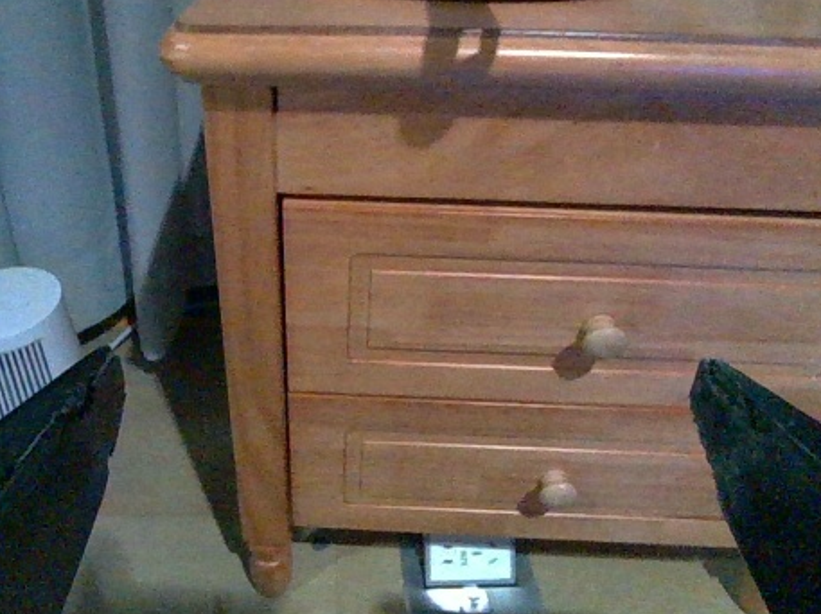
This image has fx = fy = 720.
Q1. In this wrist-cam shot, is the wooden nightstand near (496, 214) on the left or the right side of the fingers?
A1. Right

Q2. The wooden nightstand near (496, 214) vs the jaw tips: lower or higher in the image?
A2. Higher

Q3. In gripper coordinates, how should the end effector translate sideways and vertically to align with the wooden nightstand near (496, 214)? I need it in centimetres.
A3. 7.3 centimeters to the right / 11.4 centimeters down

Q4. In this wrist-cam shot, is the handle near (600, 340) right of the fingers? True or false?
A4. True

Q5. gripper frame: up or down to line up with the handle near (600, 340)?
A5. Down

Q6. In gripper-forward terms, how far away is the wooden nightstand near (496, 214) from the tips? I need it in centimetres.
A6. 25.6 centimeters

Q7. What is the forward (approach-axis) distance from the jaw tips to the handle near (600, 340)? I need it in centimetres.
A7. 24.9 centimeters

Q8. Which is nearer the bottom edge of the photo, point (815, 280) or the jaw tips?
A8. The jaw tips

